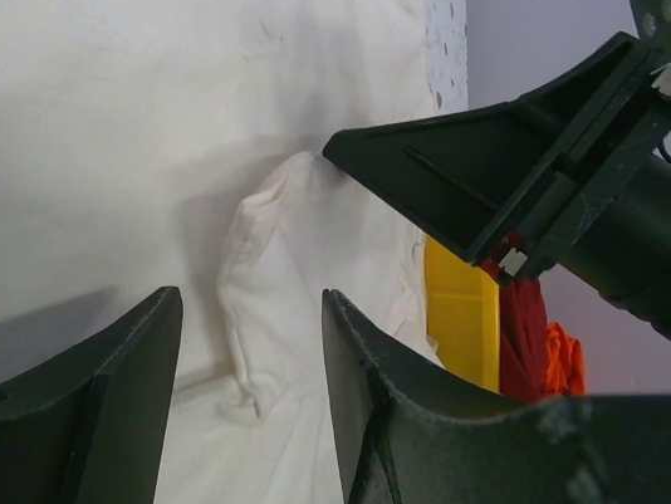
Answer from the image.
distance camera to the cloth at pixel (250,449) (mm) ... 220
